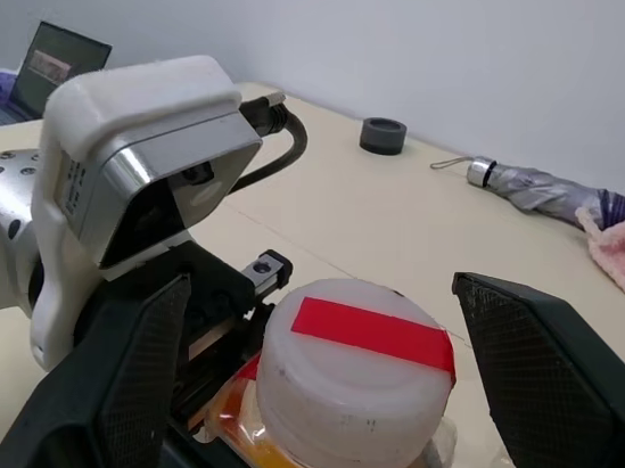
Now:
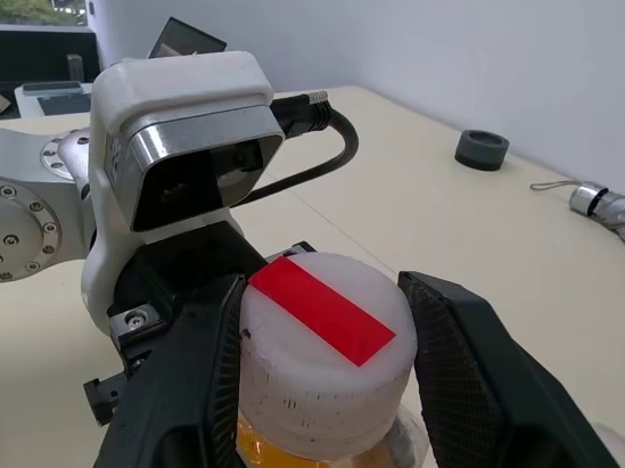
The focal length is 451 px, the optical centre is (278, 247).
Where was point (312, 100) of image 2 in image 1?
[271, 103]
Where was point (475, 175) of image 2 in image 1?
[380, 161]
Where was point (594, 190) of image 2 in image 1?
[486, 164]
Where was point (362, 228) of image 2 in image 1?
[289, 225]
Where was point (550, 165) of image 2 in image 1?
[442, 144]
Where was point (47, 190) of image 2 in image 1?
out of view
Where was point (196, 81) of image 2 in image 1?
[163, 96]
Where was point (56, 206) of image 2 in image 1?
out of view
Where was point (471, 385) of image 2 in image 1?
on the gripper
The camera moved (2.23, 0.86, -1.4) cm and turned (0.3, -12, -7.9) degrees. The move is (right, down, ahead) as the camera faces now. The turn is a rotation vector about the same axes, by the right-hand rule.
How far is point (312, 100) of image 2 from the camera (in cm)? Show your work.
Match in image 1: (271, 103)
Lens distortion: small
Without the rotation = (271, 103) rotated by (-0.3, 12, 7.9) degrees = (387, 109)
Disparity in x = 387 - 312 = 75 px
Pixels from centre = 387 - 278 = 109 px
Depth = (focal length * move right - pixels from centre * move ahead) / disparity = (451 * 2.23 - 109 * (-1.4)) / 75 = (1005.73 - (-152.6)) / 75 = 1158.33 / 75 = 15.4 cm
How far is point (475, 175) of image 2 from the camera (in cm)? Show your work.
Match in image 1: (380, 161)
Lens distortion: small
Without the rotation = (380, 161) rotated by (-0.3, 12, 7.9) degrees = (497, 180)
Disparity in x = 497 - 475 = 22 px
Pixels from centre = 497 - 278 = 219 px
Depth = (focal length * move right - pixels from centre * move ahead) / disparity = (451 * 2.23 - 219 * (-1.4)) / 22 = (1005.73 - (-306.6)) / 22 = 1312.33 / 22 = 59.7 cm
